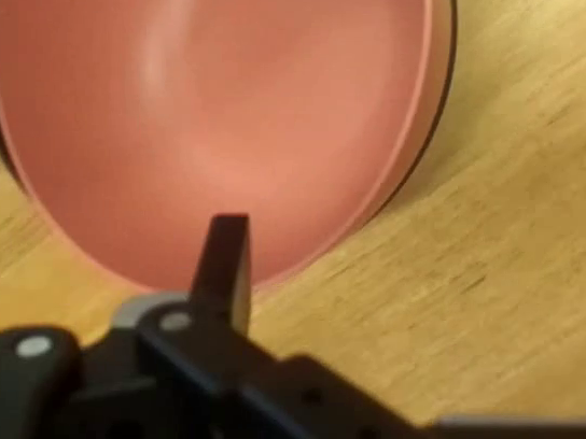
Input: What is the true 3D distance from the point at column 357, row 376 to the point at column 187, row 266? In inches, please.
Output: 4.0
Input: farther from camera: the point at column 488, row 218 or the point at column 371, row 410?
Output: point at column 488, row 218
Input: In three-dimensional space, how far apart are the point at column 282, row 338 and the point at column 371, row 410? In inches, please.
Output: 10.1
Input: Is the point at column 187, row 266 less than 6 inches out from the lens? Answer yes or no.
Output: no
